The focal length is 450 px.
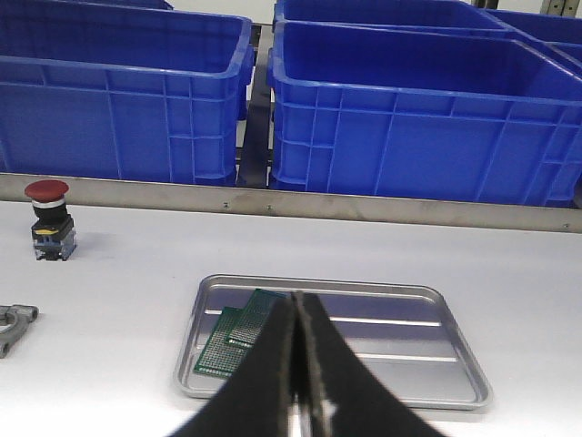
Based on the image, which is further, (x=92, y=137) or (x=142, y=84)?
(x=92, y=137)

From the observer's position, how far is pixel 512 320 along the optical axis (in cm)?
43.7

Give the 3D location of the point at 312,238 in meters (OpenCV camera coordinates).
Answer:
(0.030, 0.037, 0.549)

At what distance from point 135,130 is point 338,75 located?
413 millimetres

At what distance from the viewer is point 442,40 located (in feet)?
2.565

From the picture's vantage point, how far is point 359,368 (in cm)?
8.0

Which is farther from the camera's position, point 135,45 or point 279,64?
point 135,45

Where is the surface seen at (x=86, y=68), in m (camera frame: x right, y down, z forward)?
(-0.224, -0.155, 0.502)

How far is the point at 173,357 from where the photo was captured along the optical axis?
1.185 ft

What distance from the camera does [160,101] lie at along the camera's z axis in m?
0.522

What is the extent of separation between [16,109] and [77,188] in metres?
0.114

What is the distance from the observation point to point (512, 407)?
34.3cm

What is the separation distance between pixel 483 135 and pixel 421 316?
251 mm

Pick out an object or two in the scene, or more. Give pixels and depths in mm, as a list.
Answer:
- silver tray [400,369]: 366 mm

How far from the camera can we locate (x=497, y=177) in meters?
0.582

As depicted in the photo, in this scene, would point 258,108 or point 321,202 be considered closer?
point 321,202

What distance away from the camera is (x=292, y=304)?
108mm

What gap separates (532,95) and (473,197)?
0.779ft
